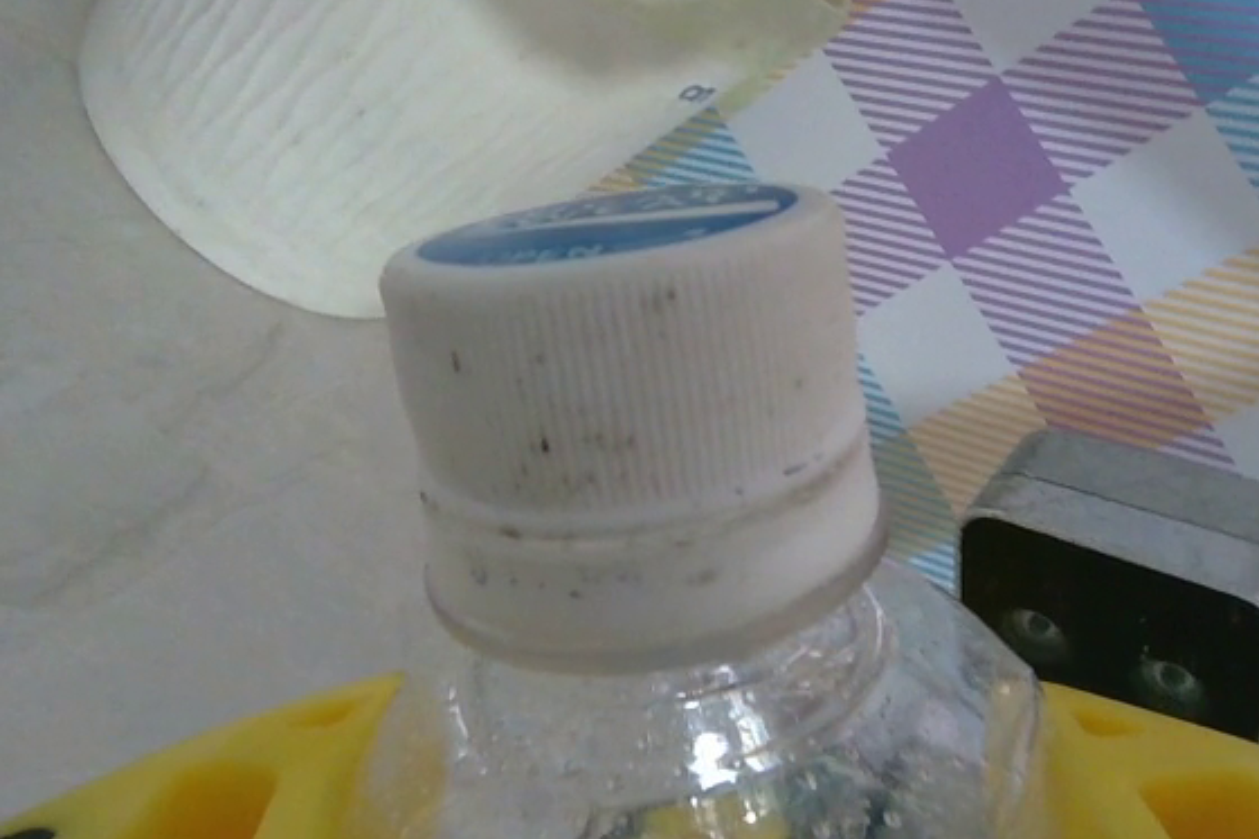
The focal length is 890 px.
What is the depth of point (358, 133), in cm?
36.8
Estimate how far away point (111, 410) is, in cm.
35.7
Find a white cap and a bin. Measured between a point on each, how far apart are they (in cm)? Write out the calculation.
White cap: pixel (630, 417), depth ≈ 5.9 cm
Bin: pixel (338, 102), depth ≈ 35.8 cm
Gap across the image ≈ 18.9 cm
Depth gap = 35.8 - 5.9 = 29.9 cm
Total distance = sqrt(gap across the image^2 + depth gap^2) = sqrt(18.9^2 + 29.9^2) = 35.4 cm
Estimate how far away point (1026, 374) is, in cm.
60.1
